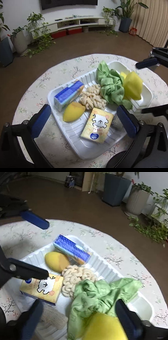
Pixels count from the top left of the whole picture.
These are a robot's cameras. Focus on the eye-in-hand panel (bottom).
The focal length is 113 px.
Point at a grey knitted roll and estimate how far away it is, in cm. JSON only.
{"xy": [53, 318], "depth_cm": 17.4}
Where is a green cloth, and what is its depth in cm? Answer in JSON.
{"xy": [92, 298], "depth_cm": 16.2}
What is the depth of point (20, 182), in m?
2.33
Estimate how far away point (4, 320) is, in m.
0.17
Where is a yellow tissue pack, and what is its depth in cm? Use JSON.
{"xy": [43, 288], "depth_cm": 19.2}
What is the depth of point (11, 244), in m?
0.28
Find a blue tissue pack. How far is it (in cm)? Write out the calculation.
Position in the image: (71, 249)
Endpoints: (55, 239), (88, 261)
Span in pixels = √((88 - 55)² + (261 - 239)²) = 40 px
Real span ≈ 7.9 cm
Distance from the camera = focal length · real span / span in pixels = 113 · 7.9 / 40 = 22.3 cm
